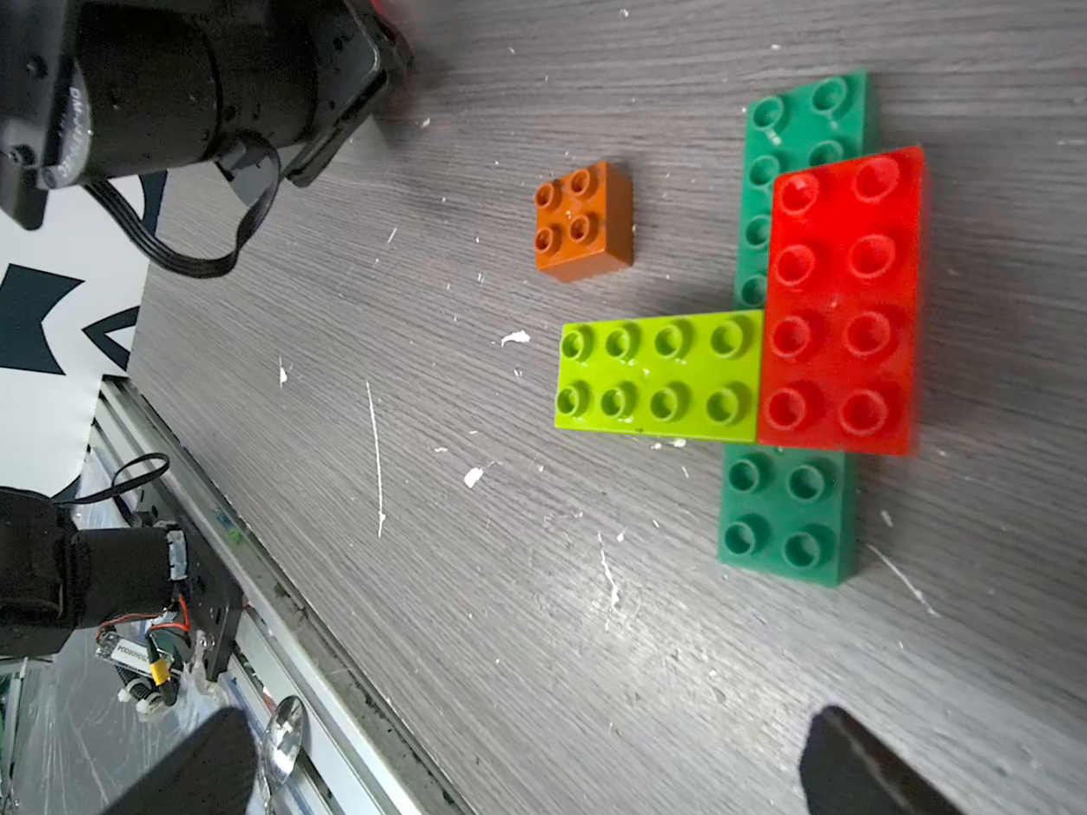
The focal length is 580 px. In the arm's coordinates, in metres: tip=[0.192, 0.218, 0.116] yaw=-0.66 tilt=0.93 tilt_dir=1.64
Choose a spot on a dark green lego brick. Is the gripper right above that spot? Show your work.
Dark green lego brick: pixel (786, 492)
Where the gripper would land: (781, 637)
Error right in the image ≈ 0.012 m
Error up in the image ≈ 0.038 m
Image right, in the arm's axes = (cos(yaw), sin(yaw)) = (cos(-0.66), sin(-0.66)) = (0.790, -0.613)
Image up, in the arm's axes = (-sin(yaw), cos(yaw)) = (0.613, 0.790)
Move = error right * image right + error up * image up = 0.012 * (0.790, -0.613) + 0.038 * (0.613, 0.790) = (0.033, 0.023) m
New position = tip + move = (0.192, 0.218) + (0.033, 0.023) = (0.225, 0.241) m
Distance to move = sqrt(0.033^2 + 0.023^2) = 0.040 m
Lined up (within 0.02 m)? 0.040 >= 0.02, so no
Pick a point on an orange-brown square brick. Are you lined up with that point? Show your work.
Orange-brown square brick: pixel (583, 206)
Where the gripper would land: (781, 637)
Error right in the image ≈ -0.054 m
Error up in the image ≈ 0.137 m
Image right, in the arm's axes = (cos(yaw), sin(yaw)) = (cos(-0.66), sin(-0.66)) = (0.790, -0.613)
Image up, in the arm's axes = (-sin(yaw), cos(yaw)) = (0.613, 0.790)
Move = error right * image right + error up * image up = -0.054 * (0.790, -0.613) + 0.137 * (0.613, 0.790) = (0.041, 0.141) m
New position = tip + move = (0.192, 0.218) + (0.041, 0.141) = (0.233, 0.359) m
Distance to move = sqrt(0.041^2 + 0.141^2) = 0.147 m
Lined up (within 0.02 m)? 0.147 >= 0.02, so no
